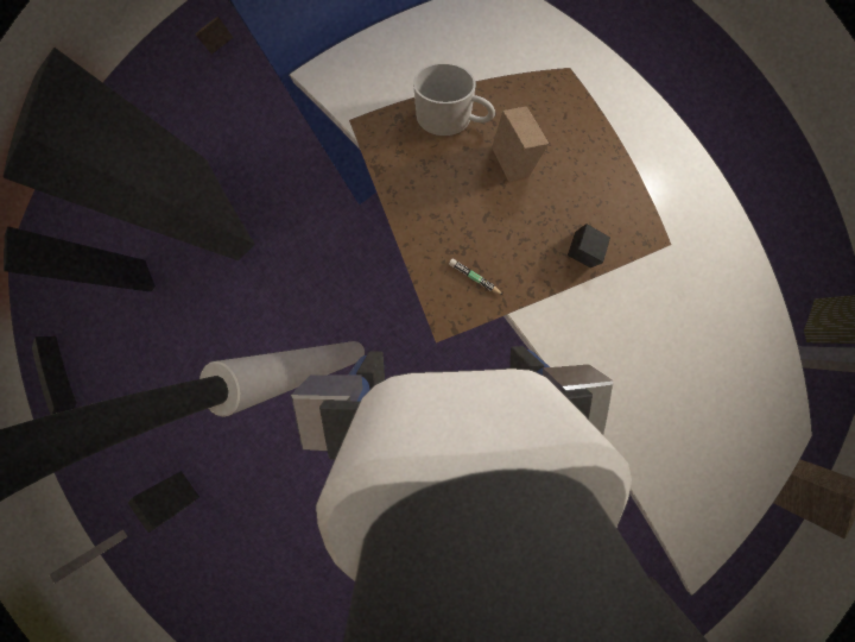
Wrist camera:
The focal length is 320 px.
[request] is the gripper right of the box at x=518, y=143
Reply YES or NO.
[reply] NO
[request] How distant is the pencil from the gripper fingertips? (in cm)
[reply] That's about 27.7 centimeters.
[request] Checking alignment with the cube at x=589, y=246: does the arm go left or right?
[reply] Hmm, right.
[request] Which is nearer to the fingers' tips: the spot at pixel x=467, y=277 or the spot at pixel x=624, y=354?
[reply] The spot at pixel x=467, y=277 — that one's closer.
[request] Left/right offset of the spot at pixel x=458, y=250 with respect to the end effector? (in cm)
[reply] Roughly 3.5 centimeters right for the spot at pixel x=458, y=250.
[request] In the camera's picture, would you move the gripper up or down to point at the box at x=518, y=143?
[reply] Up, toward the box at x=518, y=143.
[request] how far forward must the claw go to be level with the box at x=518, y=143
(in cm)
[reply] 22.3 centimeters.
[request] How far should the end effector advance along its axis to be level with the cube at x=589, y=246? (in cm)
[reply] About 24.0 centimeters.
